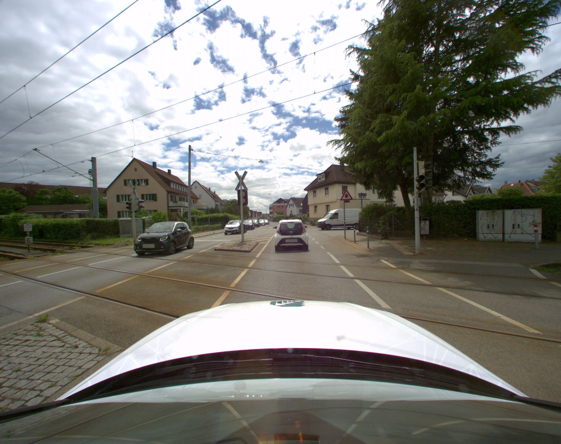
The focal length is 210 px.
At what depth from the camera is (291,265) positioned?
23.1ft

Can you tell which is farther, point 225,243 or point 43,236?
point 43,236

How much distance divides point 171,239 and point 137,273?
387 centimetres

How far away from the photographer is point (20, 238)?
22.5 metres

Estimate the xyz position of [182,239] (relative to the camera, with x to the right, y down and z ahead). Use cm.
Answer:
(-518, 95, 1066)

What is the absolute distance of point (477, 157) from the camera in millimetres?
11132

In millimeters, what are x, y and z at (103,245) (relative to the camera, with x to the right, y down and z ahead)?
(-12983, 1767, 15033)

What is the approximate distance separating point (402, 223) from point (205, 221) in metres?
33.6

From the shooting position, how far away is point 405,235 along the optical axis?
11393 mm

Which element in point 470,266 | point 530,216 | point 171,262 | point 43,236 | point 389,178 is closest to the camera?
point 470,266

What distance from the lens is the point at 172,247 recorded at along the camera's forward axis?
9.89 meters

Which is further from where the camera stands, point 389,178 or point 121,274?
point 389,178

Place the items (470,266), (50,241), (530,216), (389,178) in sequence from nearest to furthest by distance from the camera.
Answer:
(470,266)
(530,216)
(389,178)
(50,241)

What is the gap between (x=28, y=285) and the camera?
5.26 m

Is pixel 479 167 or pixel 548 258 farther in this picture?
pixel 479 167

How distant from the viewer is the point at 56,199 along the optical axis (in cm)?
4721

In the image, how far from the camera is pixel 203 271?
20.9 ft

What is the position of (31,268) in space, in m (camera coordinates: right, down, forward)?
(-8.86, 1.63, 7.35)

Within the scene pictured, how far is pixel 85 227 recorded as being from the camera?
57.3 feet

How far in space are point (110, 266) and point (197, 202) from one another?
50077mm

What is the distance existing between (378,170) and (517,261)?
8677 millimetres

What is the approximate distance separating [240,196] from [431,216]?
34.7ft

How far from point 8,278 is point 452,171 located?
19197 mm
